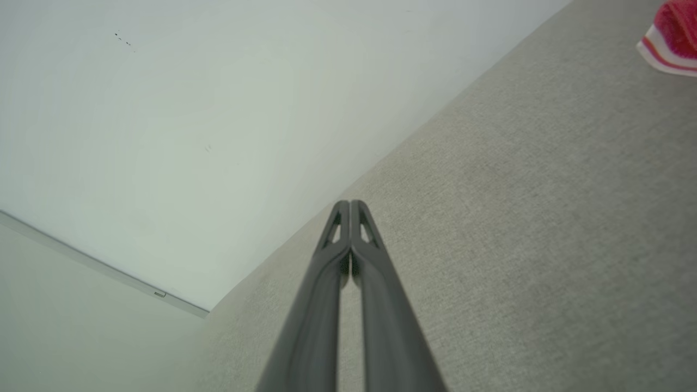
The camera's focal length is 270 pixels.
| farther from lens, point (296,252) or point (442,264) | point (296,252) |
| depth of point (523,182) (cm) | 20.3 |
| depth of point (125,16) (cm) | 50.4 |
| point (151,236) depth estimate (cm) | 80.2 |
